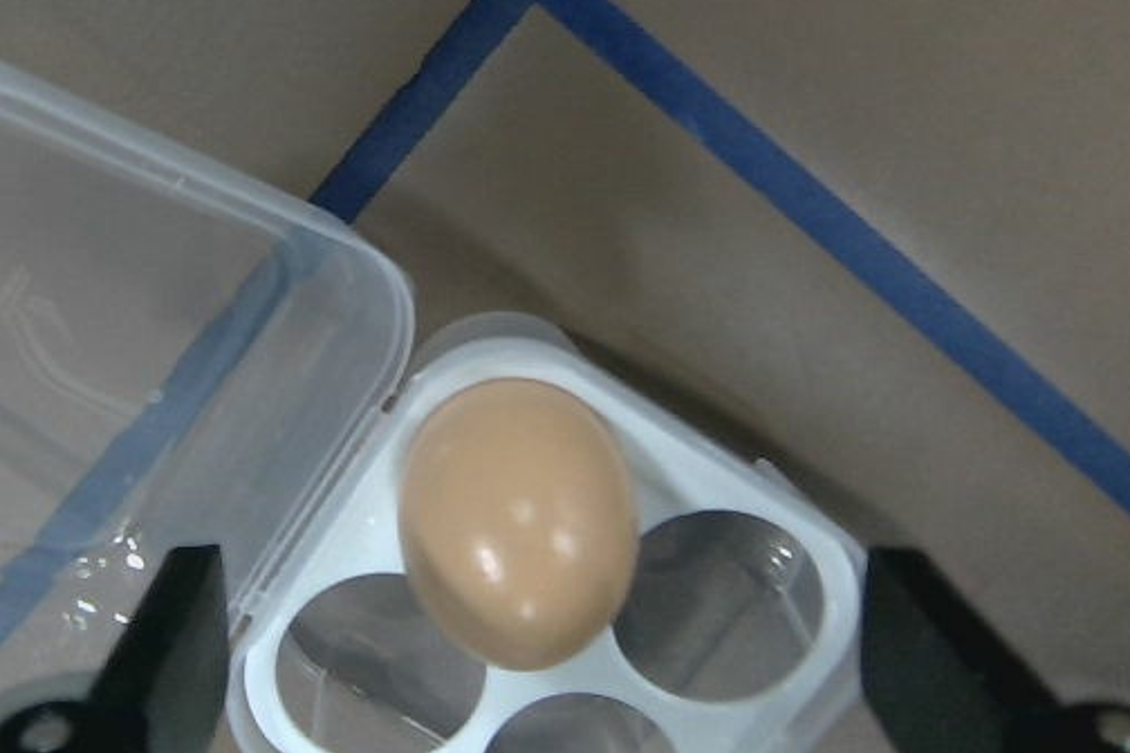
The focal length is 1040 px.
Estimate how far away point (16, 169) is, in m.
0.216
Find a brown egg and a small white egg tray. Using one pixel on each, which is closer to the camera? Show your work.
Brown egg: at (514, 498), depth ≈ 17.3 cm
Small white egg tray: at (758, 733), depth ≈ 20.6 cm
Depths: 17.3 < 20.6
Closer to the camera: brown egg
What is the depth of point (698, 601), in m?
0.223
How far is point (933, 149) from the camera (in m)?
0.215
